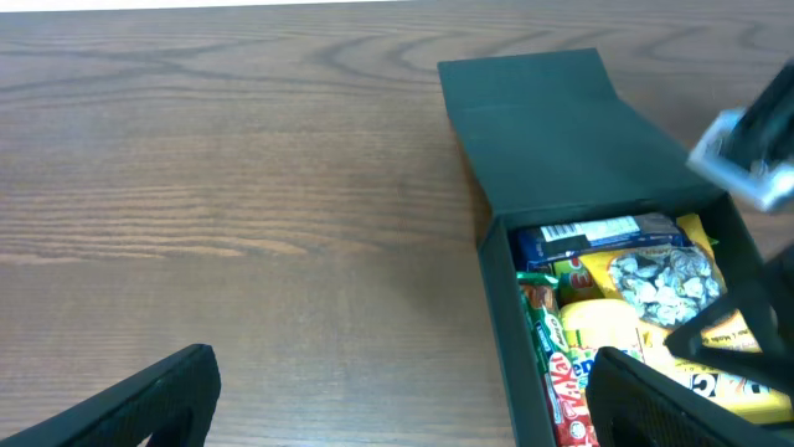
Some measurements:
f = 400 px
**If a pan meant to centre the lid at pixel (563, 148) went the wrong way, which edge of the view would the lid at pixel (563, 148) drift toward, left or right?**
right

**The lid at pixel (563, 148) would fall on which page of a book spread, right or left, if the image is printed mirrored?**
left

**Going by the picture, should the Oreo packet at pixel (552, 242) be shifted left or right to make it less off-centre?**
left

